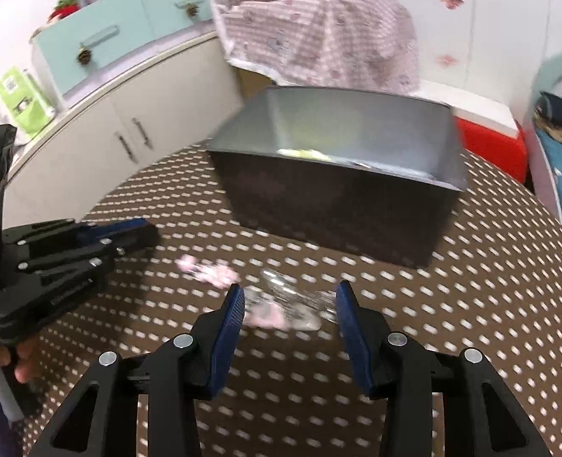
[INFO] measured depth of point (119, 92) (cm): 58.1
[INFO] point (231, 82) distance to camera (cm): 90.3
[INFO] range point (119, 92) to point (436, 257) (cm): 83.2
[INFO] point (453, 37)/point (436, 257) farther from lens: point (453, 37)
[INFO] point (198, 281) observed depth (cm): 16.7
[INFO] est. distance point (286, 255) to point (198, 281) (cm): 6.2
